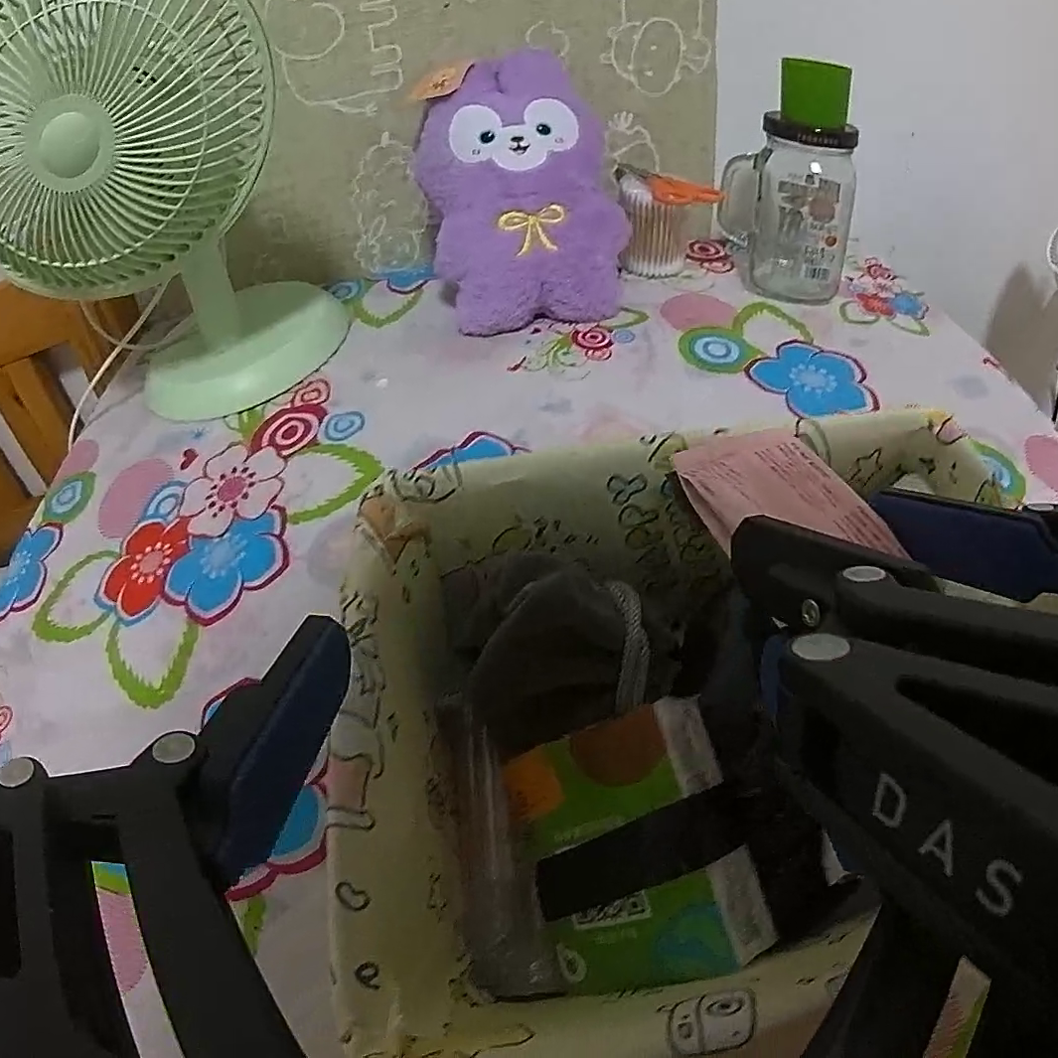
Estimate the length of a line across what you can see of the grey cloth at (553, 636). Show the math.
Physical size ≈ 5.2 cm
Edge pixels: (470, 669), (646, 600)
Size in pixels = √((646 - 470)² + (669 - 600)²) = 189 px
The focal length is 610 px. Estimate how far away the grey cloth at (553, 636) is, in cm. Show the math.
Depth = focal length · physical size / size in pixels = 610 · 5.2 / 189 = 16.8 cm
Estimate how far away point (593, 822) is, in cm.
12.9
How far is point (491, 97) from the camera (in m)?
0.378
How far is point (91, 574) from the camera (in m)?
0.269
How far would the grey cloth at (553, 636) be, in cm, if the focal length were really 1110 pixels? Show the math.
Depth = focal length · physical size / size in pixels = 1110 · 5.2 / 189 = 30.5 cm
